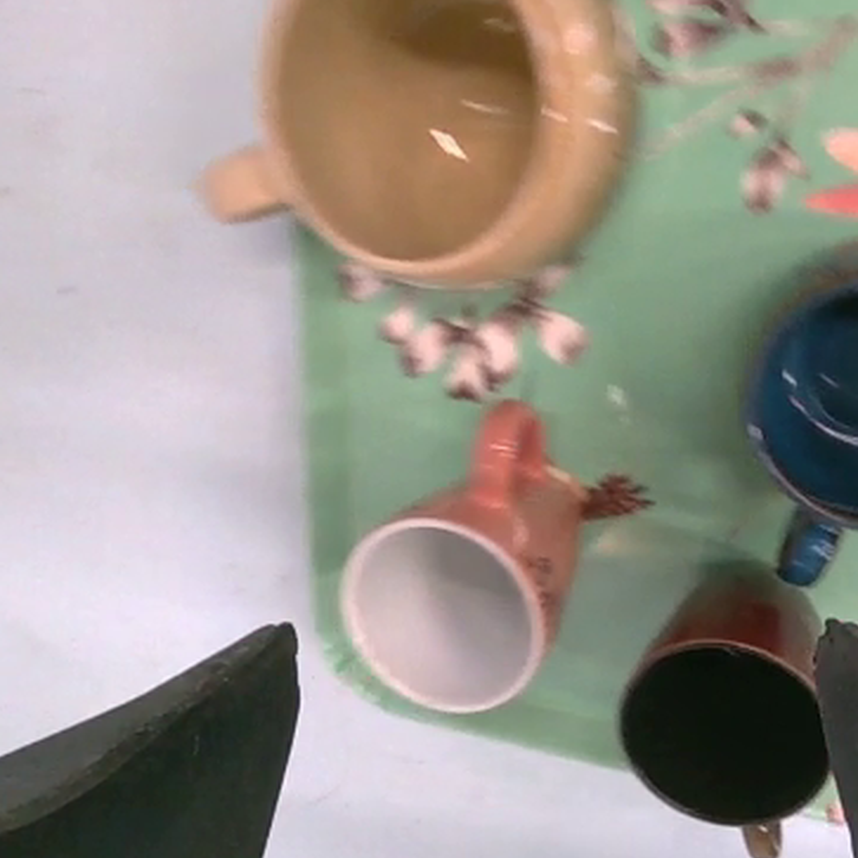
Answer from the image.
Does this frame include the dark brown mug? Yes.
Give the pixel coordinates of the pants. I don't see any pants in this image.
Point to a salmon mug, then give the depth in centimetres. (x=455, y=599), 32.8cm
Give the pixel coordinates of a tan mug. (x=431, y=100)
